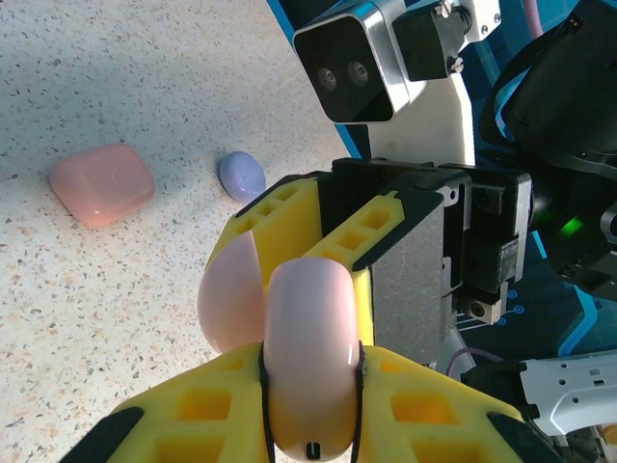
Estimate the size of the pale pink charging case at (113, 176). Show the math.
Physical size ≈ 5.6 cm
Endpoints: (63, 202), (143, 162)
Size in pixels = √((143 − 63)² + (202 − 162)²) = 89 px
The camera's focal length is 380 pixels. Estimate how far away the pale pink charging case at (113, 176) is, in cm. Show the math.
Distance from the camera = focal length × physical size ÷ size in pixels = 380 × 5.6 ÷ 89 = 23.9 cm
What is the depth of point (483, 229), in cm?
14.3
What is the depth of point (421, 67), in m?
0.132
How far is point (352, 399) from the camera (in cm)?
7.2
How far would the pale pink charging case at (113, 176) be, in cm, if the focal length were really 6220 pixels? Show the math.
Distance from the camera = focal length × physical size ÷ size in pixels = 6220 × 5.6 ÷ 89 = 391.4 cm
